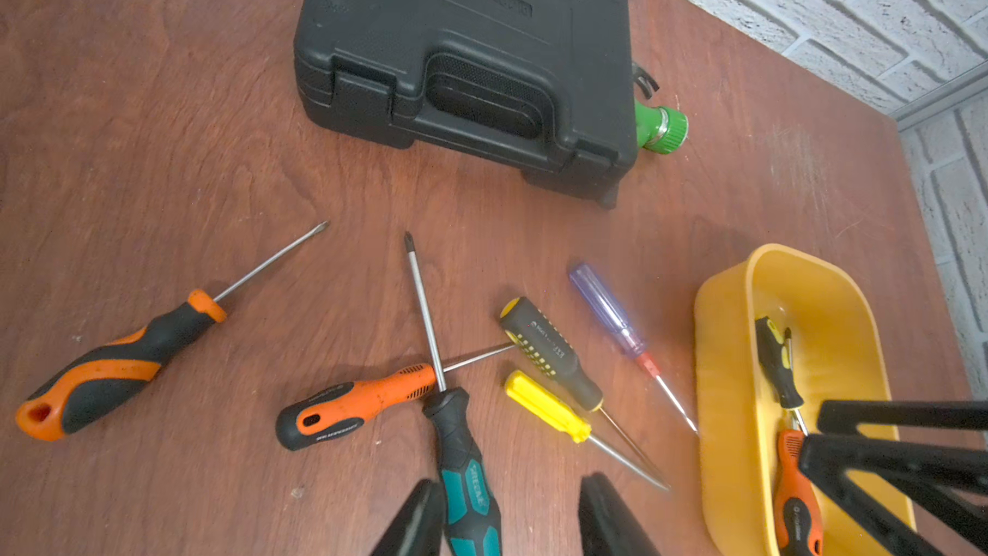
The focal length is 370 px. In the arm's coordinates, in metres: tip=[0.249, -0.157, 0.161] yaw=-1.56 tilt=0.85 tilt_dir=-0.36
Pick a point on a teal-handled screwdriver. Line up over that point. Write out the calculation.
Teal-handled screwdriver: pixel (470, 509)
Going straight down, the gripper lands at: (421, 440)
Gap right in the image ≈ 0.025 m
Gap up in the image ≈ -0.032 m
Image right, in the arm's axes = (cos(yaw), sin(yaw)) = (cos(-1.56), sin(-1.56)) = (0.011, -1.000)
Image up, in the arm's axes = (-sin(yaw), cos(yaw)) = (1.000, 0.011)
Move = gap right × image right + gap up × image up = 0.025 × (0.011, -1.000) + (-0.032) × (1.000, 0.011) = (-0.032, -0.025) m
New position = tip + move = (0.249, -0.157) + (-0.032, -0.025) = (0.217, -0.182) m
Length of the move = √((-0.032)² + (-0.025)²) = 0.041 m
Lined up already (within 0.02 m)? 0.041 ≥ 0.02, so no
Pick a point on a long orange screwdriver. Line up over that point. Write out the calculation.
Long orange screwdriver: pixel (351, 407)
Going straight down, the gripper lands at: (421, 440)
Gap right in the image ≈ -0.042 m
Gap up in the image ≈ 0.018 m
Image right, in the arm's axes = (cos(yaw), sin(yaw)) = (cos(-1.56), sin(-1.56)) = (0.011, -1.000)
Image up, in the arm's axes = (-sin(yaw), cos(yaw)) = (1.000, 0.011)
Move = gap right × image right + gap up × image up = -0.042 × (0.011, -1.000) + 0.018 × (1.000, 0.011) = (0.018, 0.042) m
New position = tip + move = (0.249, -0.157) + (0.018, 0.042) = (0.267, -0.115) m
Length of the move = √(0.018² + 0.042²) = 0.046 m
Lined up already (within 0.02 m)? 0.046 ≥ 0.02, so no
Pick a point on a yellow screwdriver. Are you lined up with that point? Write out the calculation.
Yellow screwdriver: pixel (546, 407)
Going straight down, the gripper lands at: (421, 440)
Gap right in the image ≈ 0.079 m
Gap up in the image ≈ 0.017 m
Image right, in the arm's axes = (cos(yaw), sin(yaw)) = (cos(-1.56), sin(-1.56)) = (0.011, -1.000)
Image up, in the arm's axes = (-sin(yaw), cos(yaw)) = (1.000, 0.011)
Move = gap right × image right + gap up × image up = 0.079 × (0.011, -1.000) + 0.017 × (1.000, 0.011) = (0.018, -0.079) m
New position = tip + move = (0.249, -0.157) + (0.018, -0.079) = (0.267, -0.236) m
Length of the move = √(0.018² + (-0.079)²) = 0.081 m
Lined up (within 0.02 m)? 0.081 ≥ 0.02, so no
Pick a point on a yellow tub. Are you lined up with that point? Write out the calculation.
Yellow tub: pixel (719, 396)
Going straight down, the gripper lands at: (421, 440)
Gap right in the image ≈ 0.225 m
Gap up in the image ≈ 0.025 m
Image right, in the arm's axes = (cos(yaw), sin(yaw)) = (cos(-1.56), sin(-1.56)) = (0.011, -1.000)
Image up, in the arm's axes = (-sin(yaw), cos(yaw)) = (1.000, 0.011)
Move = gap right × image right + gap up × image up = 0.225 × (0.011, -1.000) + 0.025 × (1.000, 0.011) = (0.027, -0.225) m
New position = tip + move = (0.249, -0.157) + (0.027, -0.225) = (0.276, -0.382) m
Length of the move = √(0.027² + (-0.225)²) = 0.227 m
Lined up (within 0.02 m)? 0.227 ≥ 0.02, so no
